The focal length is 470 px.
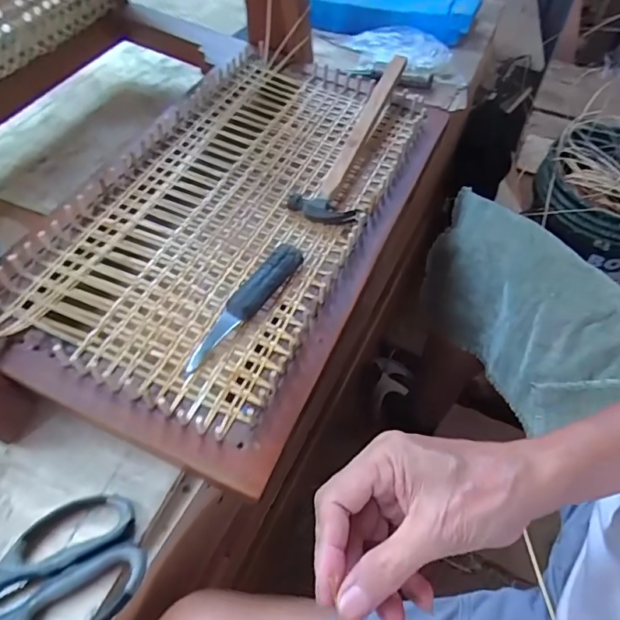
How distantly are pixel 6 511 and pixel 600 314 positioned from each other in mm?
563

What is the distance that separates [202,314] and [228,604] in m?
0.221

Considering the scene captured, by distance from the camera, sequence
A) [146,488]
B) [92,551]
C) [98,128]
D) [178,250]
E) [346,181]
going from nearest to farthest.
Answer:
[92,551] → [146,488] → [178,250] → [346,181] → [98,128]

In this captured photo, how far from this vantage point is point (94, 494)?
37.2cm

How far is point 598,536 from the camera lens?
353 mm

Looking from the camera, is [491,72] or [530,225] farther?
[491,72]

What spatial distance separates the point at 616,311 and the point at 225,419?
1.364 ft

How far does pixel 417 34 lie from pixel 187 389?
2.233 ft

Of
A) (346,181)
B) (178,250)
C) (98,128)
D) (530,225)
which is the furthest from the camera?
(98,128)

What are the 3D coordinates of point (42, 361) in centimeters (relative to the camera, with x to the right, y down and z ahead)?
(-20.6, 3.9, 38.2)

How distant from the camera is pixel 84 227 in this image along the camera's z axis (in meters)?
0.456

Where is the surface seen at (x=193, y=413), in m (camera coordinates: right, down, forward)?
(-0.087, 0.078, 0.367)

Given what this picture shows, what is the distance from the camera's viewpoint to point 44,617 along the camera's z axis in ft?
1.062

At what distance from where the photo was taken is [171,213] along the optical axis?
1.541 ft

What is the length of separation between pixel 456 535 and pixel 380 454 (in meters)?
0.054

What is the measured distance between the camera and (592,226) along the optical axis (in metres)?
0.865

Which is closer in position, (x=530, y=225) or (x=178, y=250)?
(x=178, y=250)

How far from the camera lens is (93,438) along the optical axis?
0.395 meters

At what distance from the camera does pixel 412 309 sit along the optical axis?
3.459 ft

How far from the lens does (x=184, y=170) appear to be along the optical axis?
0.503 metres

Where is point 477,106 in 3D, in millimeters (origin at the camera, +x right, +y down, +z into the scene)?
(380, -463, 1043)

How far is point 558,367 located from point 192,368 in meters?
0.379

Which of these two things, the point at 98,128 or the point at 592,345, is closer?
the point at 592,345
